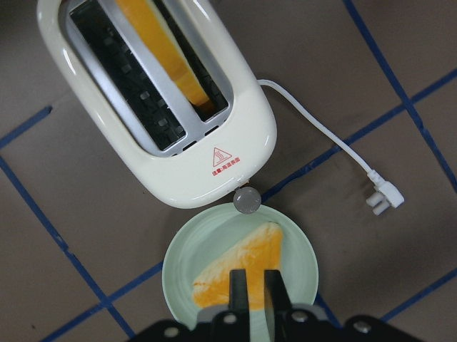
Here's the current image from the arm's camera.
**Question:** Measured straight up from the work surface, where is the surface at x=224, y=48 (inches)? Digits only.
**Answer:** 6.1

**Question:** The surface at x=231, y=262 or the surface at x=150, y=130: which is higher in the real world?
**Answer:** surface at x=150, y=130

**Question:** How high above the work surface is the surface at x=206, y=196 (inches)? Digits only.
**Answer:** 6.0

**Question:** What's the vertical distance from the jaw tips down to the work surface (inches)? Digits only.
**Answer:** 10.7

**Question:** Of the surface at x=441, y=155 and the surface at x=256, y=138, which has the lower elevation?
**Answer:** surface at x=441, y=155

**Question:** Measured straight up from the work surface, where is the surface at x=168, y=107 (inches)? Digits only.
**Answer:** 5.6

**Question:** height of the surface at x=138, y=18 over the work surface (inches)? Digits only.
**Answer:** 9.1

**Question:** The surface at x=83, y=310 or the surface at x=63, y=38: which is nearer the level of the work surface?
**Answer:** surface at x=83, y=310

